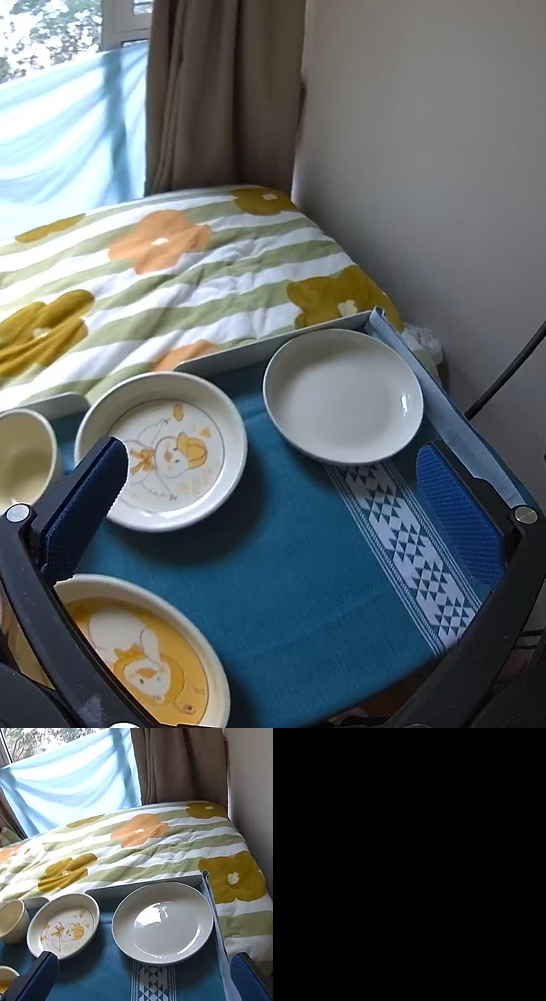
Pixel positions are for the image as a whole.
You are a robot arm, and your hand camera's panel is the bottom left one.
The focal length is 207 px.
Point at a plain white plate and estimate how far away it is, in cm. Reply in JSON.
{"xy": [162, 923], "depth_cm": 37.7}
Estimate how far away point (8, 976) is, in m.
0.329
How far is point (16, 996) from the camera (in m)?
0.073
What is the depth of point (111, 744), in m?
1.121
